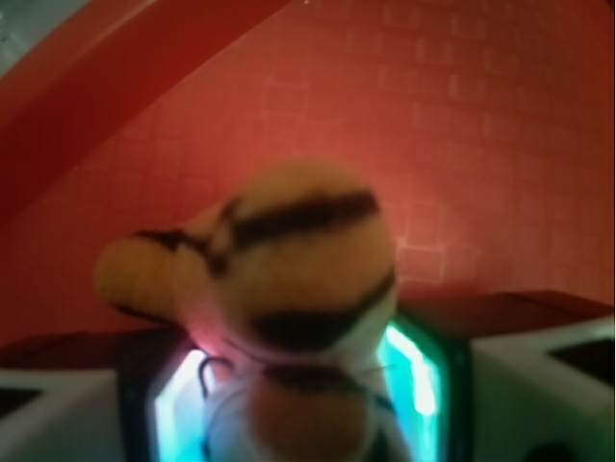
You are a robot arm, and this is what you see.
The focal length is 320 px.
Prompt: Now find how far the point at (178,214) is from the point at (101,112).
A. 3 centimetres B. 4 centimetres
Response: A

Prompt: How far is it from the point at (341,55) over to the point at (88,205)?
A. 7 centimetres B. 2 centimetres C. 3 centimetres D. 5 centimetres
Response: A

Prompt: Distance of the point at (104,74) from the lens?
A. 4 centimetres B. 6 centimetres
Response: B

Prompt: Depth estimate for the point at (178,214), please.
A. 7 centimetres B. 4 centimetres C. 2 centimetres D. 3 centimetres
Response: A

Prompt: please estimate depth for the point at (88,205)
A. 21 centimetres B. 12 centimetres C. 7 centimetres D. 4 centimetres
Response: C

Prompt: Estimate the distance from the camera to the point at (101,112).
A. 3 centimetres B. 6 centimetres C. 14 centimetres D. 28 centimetres
Response: B

Prompt: So how far away from us is the point at (341,55) in this picture?
A. 5 centimetres B. 3 centimetres C. 10 centimetres D. 7 centimetres
Response: D

